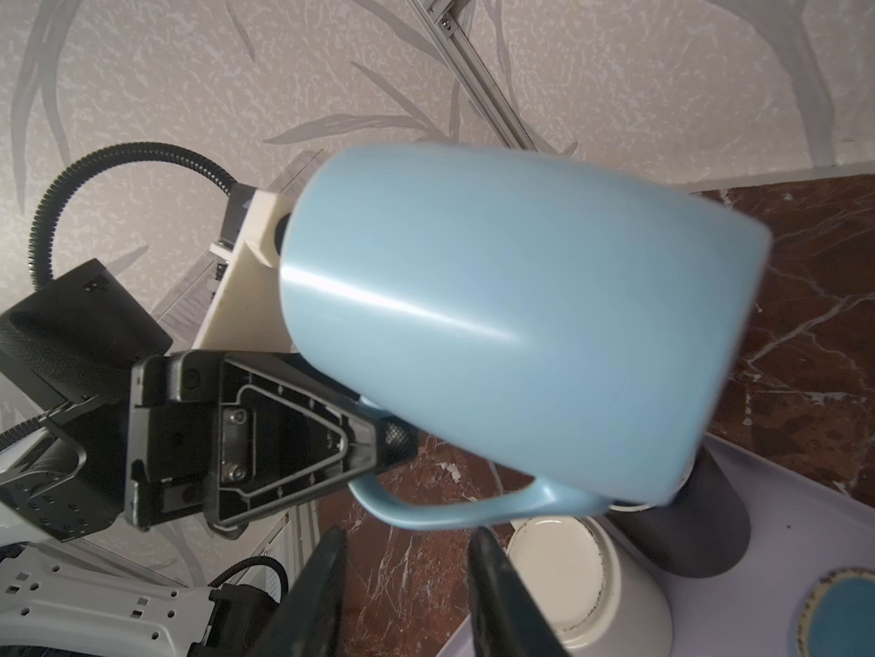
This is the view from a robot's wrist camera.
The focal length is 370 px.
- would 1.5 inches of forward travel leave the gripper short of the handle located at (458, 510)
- no
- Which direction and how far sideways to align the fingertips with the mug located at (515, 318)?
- 2.3 centimetres right or so.
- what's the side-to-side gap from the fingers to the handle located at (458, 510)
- Maybe 1.9 centimetres right.
